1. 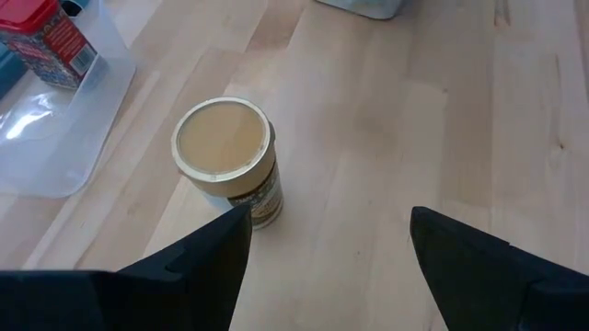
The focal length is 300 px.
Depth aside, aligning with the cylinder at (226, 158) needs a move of 2.0 inches to the left and 0.1 inches up.
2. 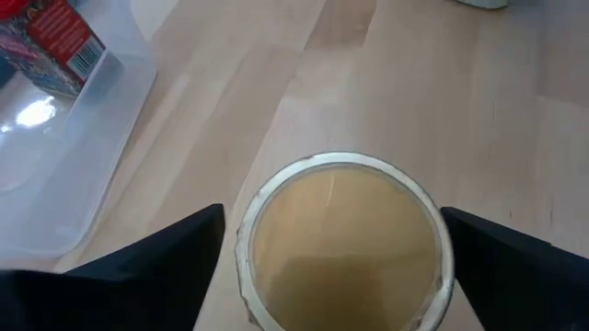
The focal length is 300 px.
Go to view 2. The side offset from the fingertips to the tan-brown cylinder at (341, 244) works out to 0.1 inches to the right.
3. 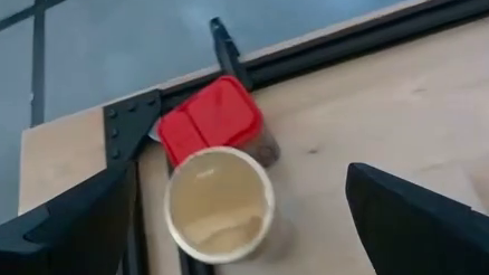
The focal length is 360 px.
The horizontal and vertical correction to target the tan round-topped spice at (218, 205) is 0.0 inches to the left and 2.0 inches down.
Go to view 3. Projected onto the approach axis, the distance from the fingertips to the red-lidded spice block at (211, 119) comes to 4.8 inches.
